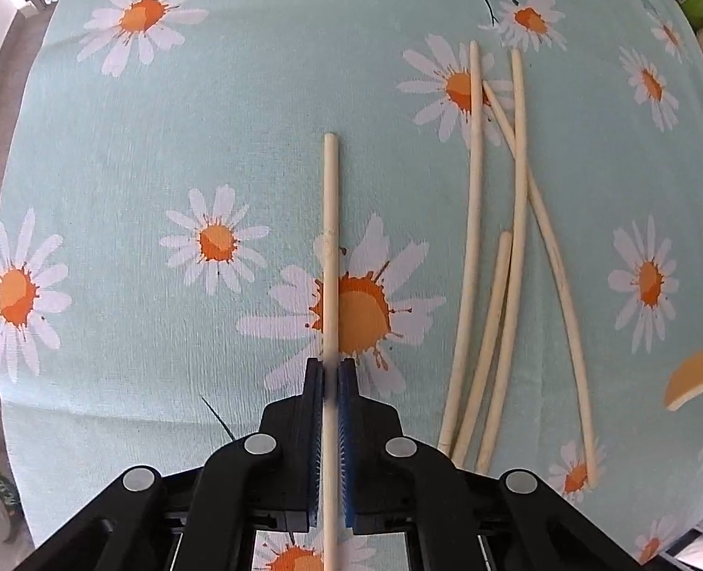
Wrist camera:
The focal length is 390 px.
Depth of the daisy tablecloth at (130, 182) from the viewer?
That's 4.8 in.
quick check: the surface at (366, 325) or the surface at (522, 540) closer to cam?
the surface at (522, 540)
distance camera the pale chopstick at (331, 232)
Estimated at 5.2 in.
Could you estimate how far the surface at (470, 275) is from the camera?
Depth: 5.5 in.
